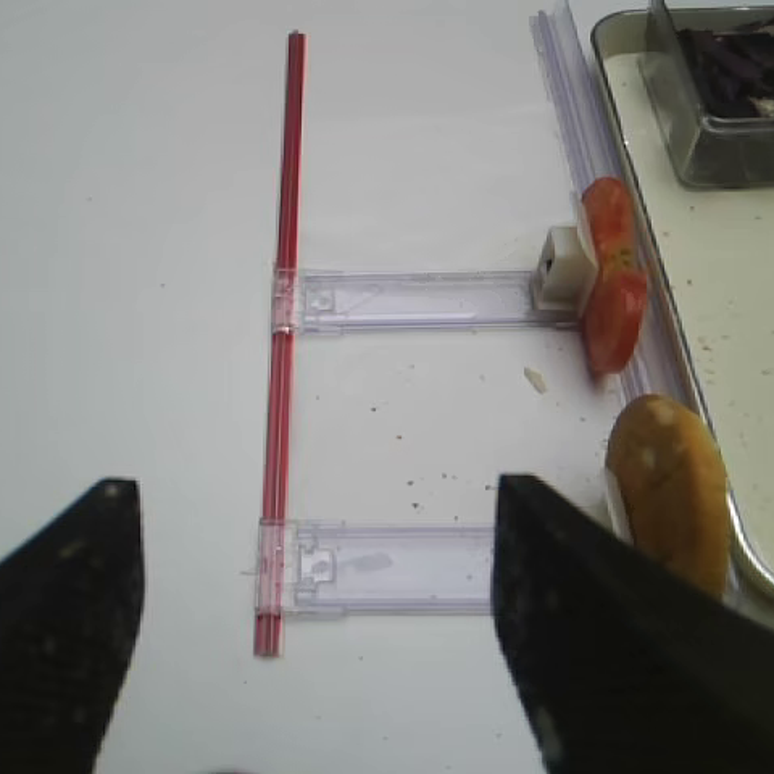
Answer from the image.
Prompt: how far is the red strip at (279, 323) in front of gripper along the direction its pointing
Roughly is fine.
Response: 28 centimeters.

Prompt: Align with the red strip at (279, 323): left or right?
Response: Left.

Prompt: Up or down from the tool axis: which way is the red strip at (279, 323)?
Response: Down.

